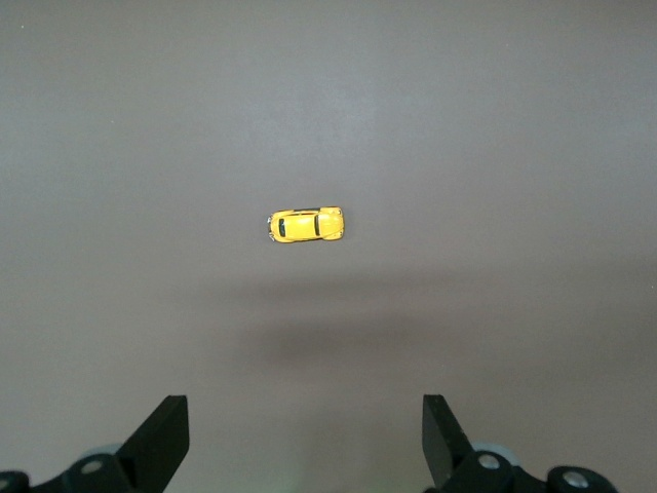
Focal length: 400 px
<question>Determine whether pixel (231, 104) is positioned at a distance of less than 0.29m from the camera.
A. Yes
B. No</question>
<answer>B</answer>
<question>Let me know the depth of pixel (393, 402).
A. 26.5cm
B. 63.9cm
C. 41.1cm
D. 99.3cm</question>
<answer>B</answer>
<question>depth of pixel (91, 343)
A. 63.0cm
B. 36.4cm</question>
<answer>A</answer>
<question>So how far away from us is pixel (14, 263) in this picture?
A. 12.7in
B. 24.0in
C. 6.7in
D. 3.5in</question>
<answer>B</answer>
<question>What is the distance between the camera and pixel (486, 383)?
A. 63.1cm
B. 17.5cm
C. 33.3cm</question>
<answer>A</answer>
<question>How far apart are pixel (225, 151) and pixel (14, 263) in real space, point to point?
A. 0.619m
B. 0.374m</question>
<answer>B</answer>
